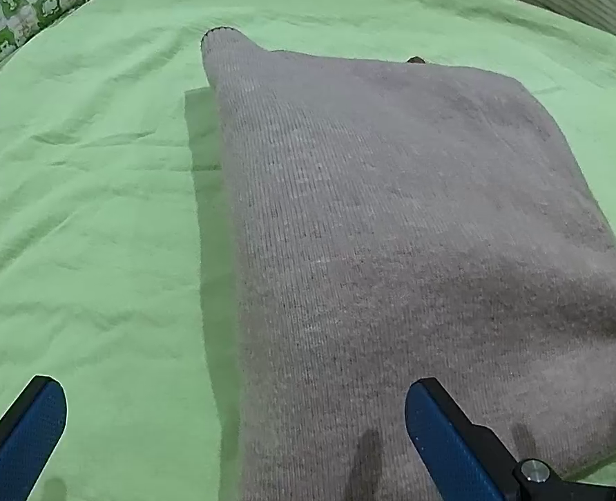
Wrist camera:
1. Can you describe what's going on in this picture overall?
A folded grey knitted item lies on a light green sheet that has some creases. Two dark blue and black gripper fingers reach in from the bottom of the view. Bits of patterned and striped material show at the top corners.
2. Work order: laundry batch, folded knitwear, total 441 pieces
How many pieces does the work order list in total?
The work order lists 441 pieces.
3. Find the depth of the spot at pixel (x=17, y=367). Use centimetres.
17.1
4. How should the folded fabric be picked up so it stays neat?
Lift it gently, supporting it from underneath.
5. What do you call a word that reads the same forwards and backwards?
A palindrome
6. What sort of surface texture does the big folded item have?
It has a knitted texture with fine ribbed lines.
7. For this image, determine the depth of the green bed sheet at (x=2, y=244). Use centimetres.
21.2
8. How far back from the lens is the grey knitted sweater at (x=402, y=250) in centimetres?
14.8
